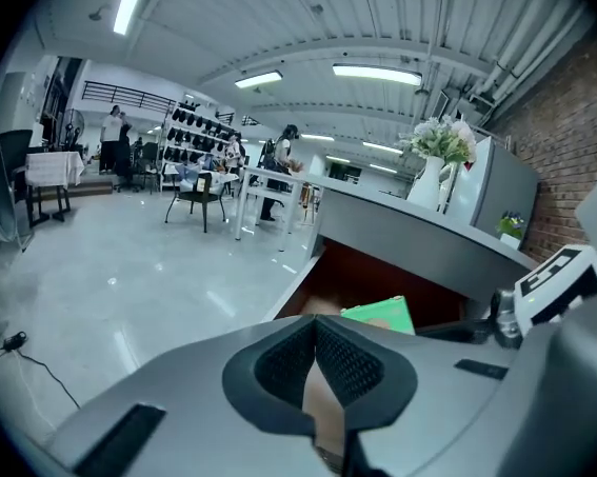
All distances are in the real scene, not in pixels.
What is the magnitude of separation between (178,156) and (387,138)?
5234 mm

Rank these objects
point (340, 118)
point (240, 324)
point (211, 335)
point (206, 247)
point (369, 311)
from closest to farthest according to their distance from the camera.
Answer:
1. point (369, 311)
2. point (211, 335)
3. point (240, 324)
4. point (206, 247)
5. point (340, 118)

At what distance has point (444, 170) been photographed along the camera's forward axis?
4.303 feet

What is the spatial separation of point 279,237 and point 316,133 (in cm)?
376.0

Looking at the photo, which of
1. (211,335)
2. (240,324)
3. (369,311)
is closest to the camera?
(369,311)

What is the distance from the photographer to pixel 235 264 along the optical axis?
130.7 cm

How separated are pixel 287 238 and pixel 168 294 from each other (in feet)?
5.03

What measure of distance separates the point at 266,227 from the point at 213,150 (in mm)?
2986

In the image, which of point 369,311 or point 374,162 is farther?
point 374,162

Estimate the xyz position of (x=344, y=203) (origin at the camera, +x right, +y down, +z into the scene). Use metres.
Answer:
(0.073, -0.055, 0.241)

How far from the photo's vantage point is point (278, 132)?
418.7 cm

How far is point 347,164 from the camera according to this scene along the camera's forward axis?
4267mm

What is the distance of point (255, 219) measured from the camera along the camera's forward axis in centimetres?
257.9

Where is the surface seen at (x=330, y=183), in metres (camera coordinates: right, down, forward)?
(0.041, -0.073, 0.201)

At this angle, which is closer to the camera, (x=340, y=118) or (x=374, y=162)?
(x=340, y=118)

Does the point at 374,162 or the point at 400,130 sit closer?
the point at 400,130

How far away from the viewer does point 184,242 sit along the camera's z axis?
4.546 feet

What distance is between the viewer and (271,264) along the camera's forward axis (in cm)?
145.2

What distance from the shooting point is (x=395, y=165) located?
3628 mm

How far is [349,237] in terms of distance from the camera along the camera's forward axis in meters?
0.25

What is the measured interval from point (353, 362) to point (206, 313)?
992 mm

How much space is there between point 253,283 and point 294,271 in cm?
42.2

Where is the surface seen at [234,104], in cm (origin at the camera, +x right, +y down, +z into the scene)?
(-197.9, -392.7, 373.5)
